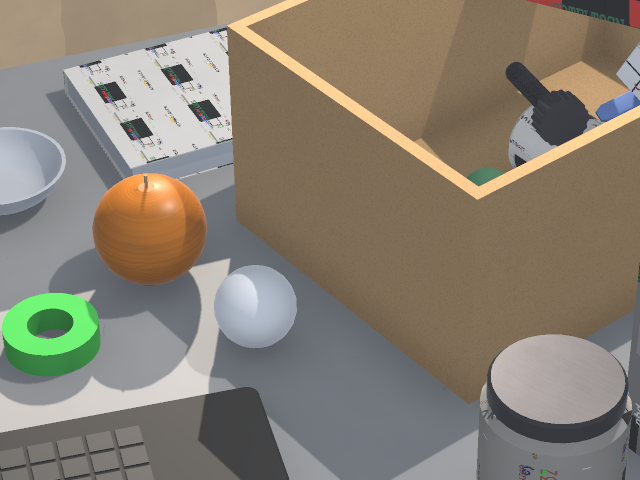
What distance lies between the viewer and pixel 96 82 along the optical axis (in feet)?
5.32

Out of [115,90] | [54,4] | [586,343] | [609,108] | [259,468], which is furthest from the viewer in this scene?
[54,4]

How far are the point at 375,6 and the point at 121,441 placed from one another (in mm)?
384

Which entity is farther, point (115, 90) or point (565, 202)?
point (115, 90)

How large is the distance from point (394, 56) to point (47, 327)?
0.33m

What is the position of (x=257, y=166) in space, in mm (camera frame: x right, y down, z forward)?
(-45, -53, 1457)

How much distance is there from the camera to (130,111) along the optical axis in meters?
1.59

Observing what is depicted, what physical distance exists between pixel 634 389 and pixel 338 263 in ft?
0.79

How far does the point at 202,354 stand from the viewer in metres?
1.40

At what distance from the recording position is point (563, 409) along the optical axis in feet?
3.81

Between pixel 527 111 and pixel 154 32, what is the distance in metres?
0.53

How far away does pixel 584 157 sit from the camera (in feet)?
4.26

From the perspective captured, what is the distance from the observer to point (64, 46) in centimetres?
189.9

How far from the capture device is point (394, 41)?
4.974 feet

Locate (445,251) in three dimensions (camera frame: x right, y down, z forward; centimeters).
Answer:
(8.0, 0.7, 130.2)

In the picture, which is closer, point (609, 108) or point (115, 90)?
point (609, 108)

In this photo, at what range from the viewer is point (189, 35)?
5.642 feet
